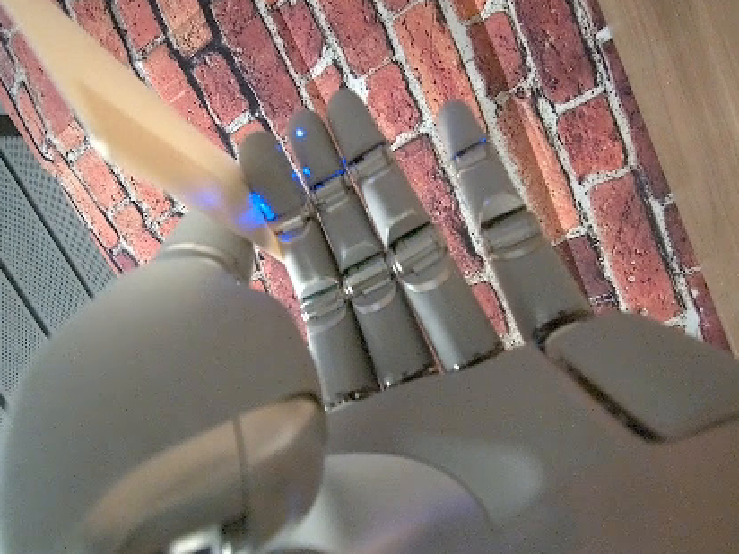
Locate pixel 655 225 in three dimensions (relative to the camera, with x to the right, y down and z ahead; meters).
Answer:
(0.358, -0.059, 0.506)

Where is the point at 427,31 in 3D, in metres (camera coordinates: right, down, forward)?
(0.073, -0.284, 0.506)

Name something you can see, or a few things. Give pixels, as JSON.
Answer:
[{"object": "folder", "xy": [94, 101]}]

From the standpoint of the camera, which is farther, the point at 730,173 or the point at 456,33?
the point at 456,33

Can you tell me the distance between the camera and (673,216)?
0.499 meters

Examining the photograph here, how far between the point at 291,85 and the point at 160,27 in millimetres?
206

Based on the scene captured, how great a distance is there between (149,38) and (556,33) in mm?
550

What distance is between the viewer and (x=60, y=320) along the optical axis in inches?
50.25

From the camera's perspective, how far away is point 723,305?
488 mm

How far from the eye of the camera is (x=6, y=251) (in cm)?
121.3

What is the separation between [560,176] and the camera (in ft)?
1.688

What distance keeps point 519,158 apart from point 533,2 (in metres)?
0.163

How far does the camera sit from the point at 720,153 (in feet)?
1.181

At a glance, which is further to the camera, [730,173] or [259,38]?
[259,38]

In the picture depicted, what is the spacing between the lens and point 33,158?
1.392 metres

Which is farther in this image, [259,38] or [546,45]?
[259,38]

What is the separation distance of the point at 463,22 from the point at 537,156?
17.9cm

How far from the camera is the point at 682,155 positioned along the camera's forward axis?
427 mm
